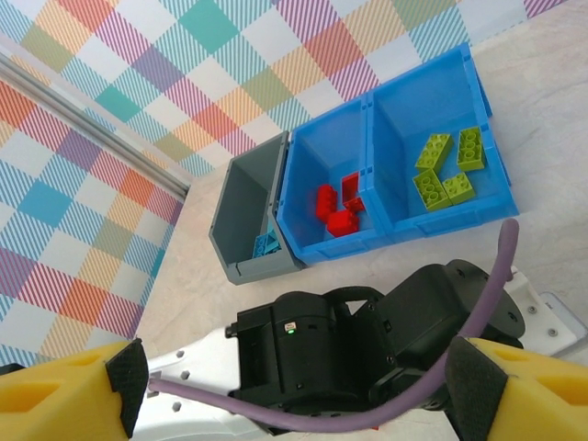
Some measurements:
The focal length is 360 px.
### How much is the distance from the red plastic brick at x=344, y=222 to the lime green lego at x=432, y=192? Roughly is fine.
14 centimetres

### Depth estimate for the red plastic brick at x=344, y=222, please. Roughly is fine.
57 centimetres

### I need the width of the lime green brick at x=434, y=155. Roughly is fine.
4 centimetres

### Camera distance of the lime green brick at x=434, y=155? Roughly is fine.
54 centimetres

